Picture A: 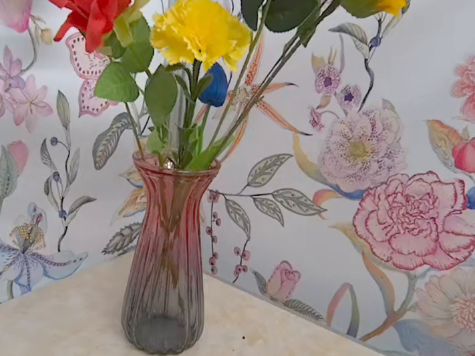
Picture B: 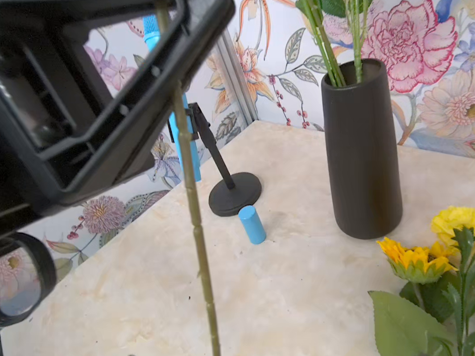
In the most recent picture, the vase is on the right.
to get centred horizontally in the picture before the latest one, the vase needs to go right.
